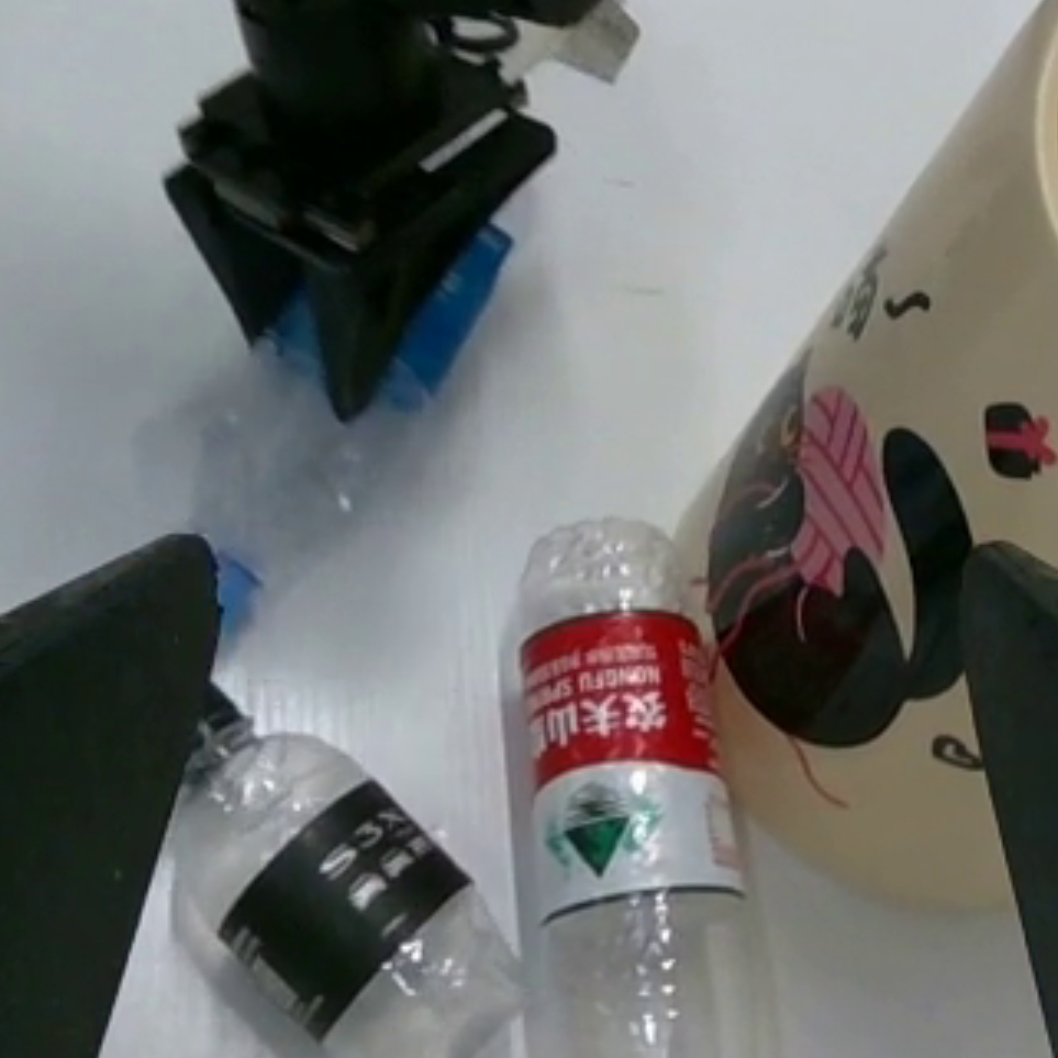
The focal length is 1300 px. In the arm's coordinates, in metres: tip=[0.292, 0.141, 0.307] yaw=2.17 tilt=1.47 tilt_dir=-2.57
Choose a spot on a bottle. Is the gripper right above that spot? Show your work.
Bottle: pixel (644, 983)
Going straight down, the gripper lands at: (322, 968)
Error right in the picture ≈ 0.090 m
Error up in the picture ≈ 0.002 m
Picture right, in the arm's axes = (cos(yaw), sin(yaw)) = (cos(2.17), sin(2.17)) = (-0.564, 0.826)
Picture up, in the arm's axes = (-sin(yaw), cos(yaw)) = (-0.826, -0.564)
Move = error right × picture right + error up × picture up = 0.090 × (-0.564, 0.826) + 0.002 × (-0.826, -0.564) = (-0.052, 0.073) m
Goal = tip + move = (0.292, 0.141) + (-0.052, 0.073) = (0.240, 0.214) m
Length of the move = √((-0.052)² + 0.073²) = 0.090 m
Lined up (within 0.02 m)? 0.090 ≥ 0.02, so no
